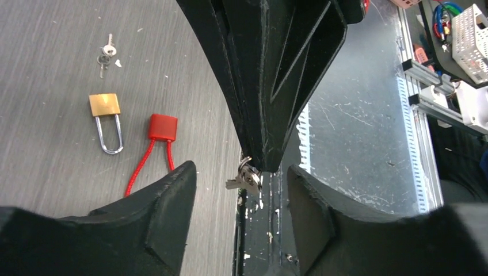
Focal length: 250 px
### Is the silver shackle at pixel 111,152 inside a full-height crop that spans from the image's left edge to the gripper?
Yes

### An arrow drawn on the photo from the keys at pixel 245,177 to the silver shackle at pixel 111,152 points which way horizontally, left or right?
Left

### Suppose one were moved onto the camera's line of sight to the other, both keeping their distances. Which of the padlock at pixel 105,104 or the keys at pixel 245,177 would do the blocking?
The keys

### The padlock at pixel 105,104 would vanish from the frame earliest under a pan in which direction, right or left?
Right

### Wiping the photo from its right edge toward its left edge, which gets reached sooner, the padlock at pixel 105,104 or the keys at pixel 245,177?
The keys

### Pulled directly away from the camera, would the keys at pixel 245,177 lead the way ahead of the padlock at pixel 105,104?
No

